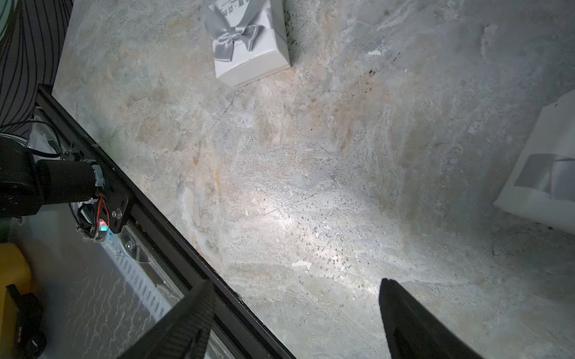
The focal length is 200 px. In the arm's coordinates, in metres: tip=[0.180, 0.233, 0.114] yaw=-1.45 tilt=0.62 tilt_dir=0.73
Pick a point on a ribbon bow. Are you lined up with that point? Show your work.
Ribbon bow: at (226, 34)
Spot straight below the gripper: (336, 237)
Offset right in the picture ≈ -0.109 m
Offset up in the picture ≈ 0.195 m
Picture right, in the arm's axes = (cos(yaw), sin(yaw)) = (cos(-1.45), sin(-1.45)) = (0.121, -0.993)
Picture up, in the arm's axes = (-sin(yaw), cos(yaw)) = (0.993, 0.121)
Move = offset right × picture right + offset up × picture up = -0.109 × (0.121, -0.993) + 0.195 × (0.993, 0.121) = (0.180, 0.132) m
Goal = tip + move = (0.180, 0.233) + (0.180, 0.132) = (0.360, 0.365) m
Length of the move = √(0.180² + 0.132²) = 0.223 m
Lined up (within 0.02 m)? 0.223 ≥ 0.02, so no
